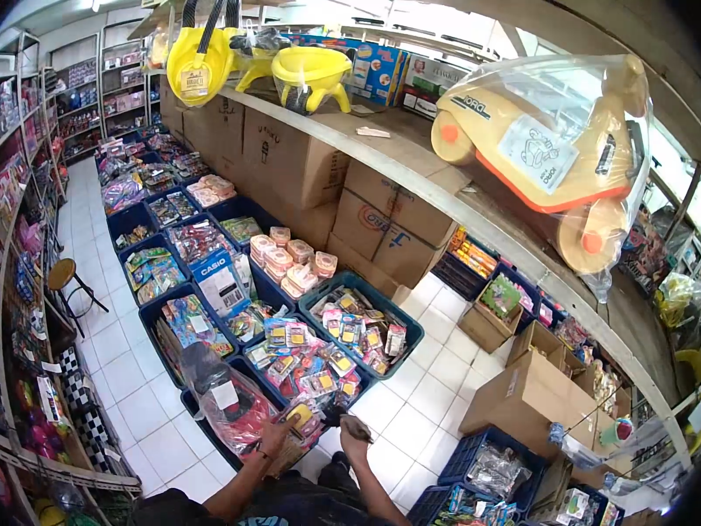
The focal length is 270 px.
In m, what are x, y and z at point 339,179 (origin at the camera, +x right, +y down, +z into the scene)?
(-0.067, -0.548, 1.710)

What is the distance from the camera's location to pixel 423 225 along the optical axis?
4.761 ft

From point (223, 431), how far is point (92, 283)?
7.658 feet

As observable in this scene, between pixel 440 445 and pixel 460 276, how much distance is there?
5.455 feet

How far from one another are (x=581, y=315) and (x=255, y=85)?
115.1 cm

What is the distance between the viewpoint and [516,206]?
0.500 metres

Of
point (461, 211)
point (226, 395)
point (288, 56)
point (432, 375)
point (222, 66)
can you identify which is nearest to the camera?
point (461, 211)

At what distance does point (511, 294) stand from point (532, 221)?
6.956 feet

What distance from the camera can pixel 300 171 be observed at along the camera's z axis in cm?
159.1

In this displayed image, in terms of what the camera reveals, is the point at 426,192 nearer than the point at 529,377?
Yes

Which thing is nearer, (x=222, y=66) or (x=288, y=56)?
(x=288, y=56)

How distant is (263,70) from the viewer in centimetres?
72.2

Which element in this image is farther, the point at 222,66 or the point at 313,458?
the point at 313,458

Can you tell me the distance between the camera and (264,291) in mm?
1835

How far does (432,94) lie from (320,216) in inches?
47.93

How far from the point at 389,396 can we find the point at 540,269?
1611 millimetres

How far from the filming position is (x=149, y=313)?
1.412 metres

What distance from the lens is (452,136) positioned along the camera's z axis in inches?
21.71

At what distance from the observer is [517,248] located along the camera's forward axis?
0.355 meters

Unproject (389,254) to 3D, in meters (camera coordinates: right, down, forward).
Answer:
(0.242, -0.052, 1.654)

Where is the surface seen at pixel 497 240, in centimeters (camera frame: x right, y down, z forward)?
(23.0, -3.4, 37.6)

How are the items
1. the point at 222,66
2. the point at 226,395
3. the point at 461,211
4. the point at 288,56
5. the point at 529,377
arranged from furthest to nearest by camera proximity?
the point at 529,377
the point at 226,395
the point at 222,66
the point at 288,56
the point at 461,211

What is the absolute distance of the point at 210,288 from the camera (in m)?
1.517
